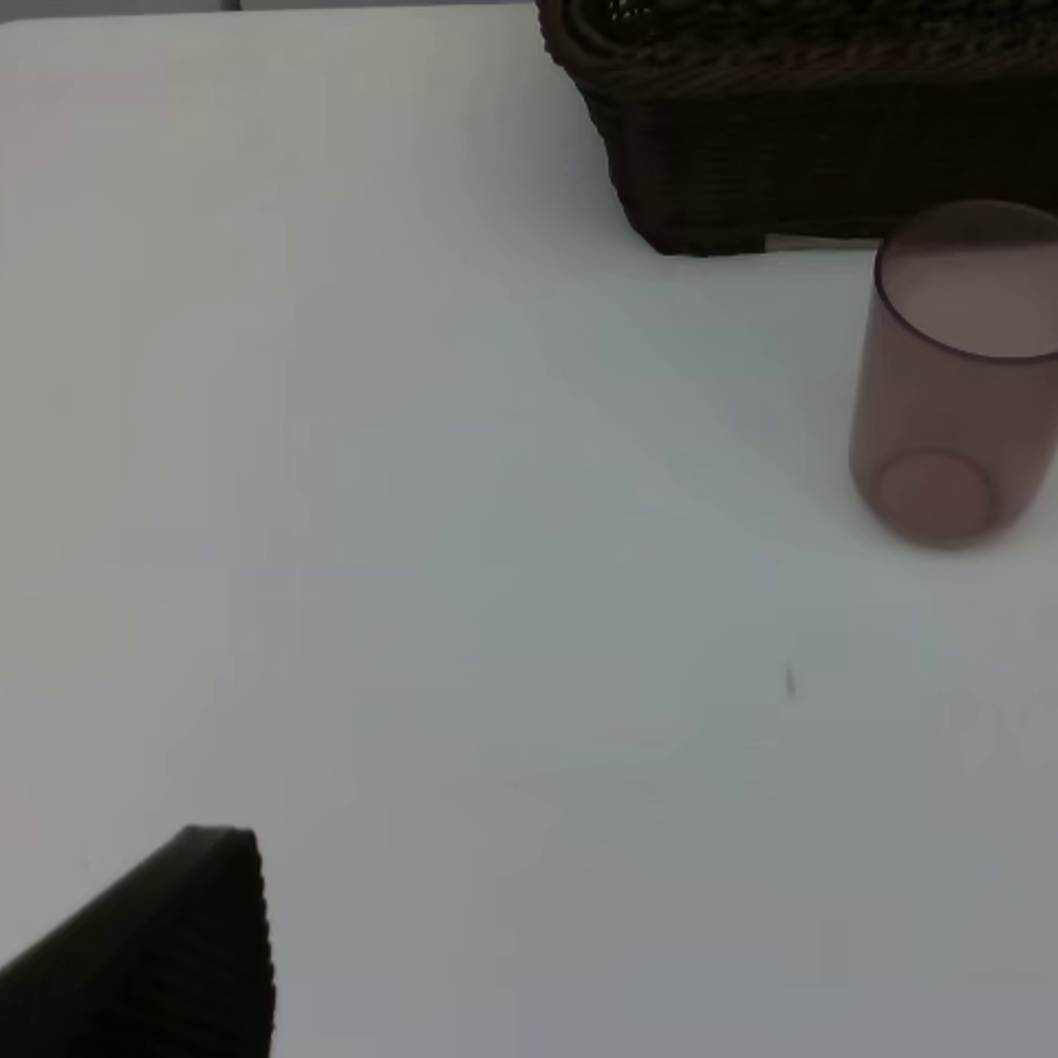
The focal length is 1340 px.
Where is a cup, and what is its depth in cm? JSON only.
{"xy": [981, 373], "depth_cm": 37.5}
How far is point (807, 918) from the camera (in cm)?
37.0
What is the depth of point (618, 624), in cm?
43.4
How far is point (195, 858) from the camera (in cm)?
10.6
